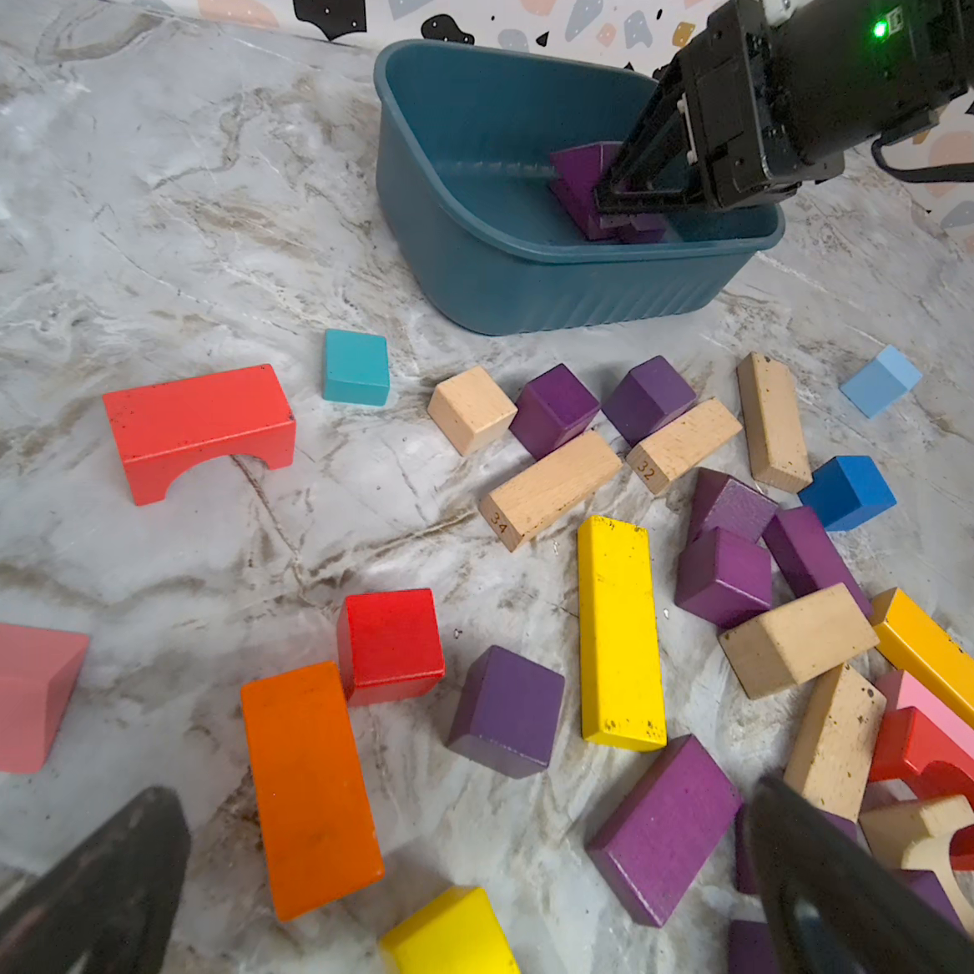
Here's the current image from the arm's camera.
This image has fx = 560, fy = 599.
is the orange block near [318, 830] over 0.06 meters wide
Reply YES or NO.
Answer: NO
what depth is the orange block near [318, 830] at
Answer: 0.153 meters
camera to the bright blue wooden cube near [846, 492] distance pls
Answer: 0.298 meters
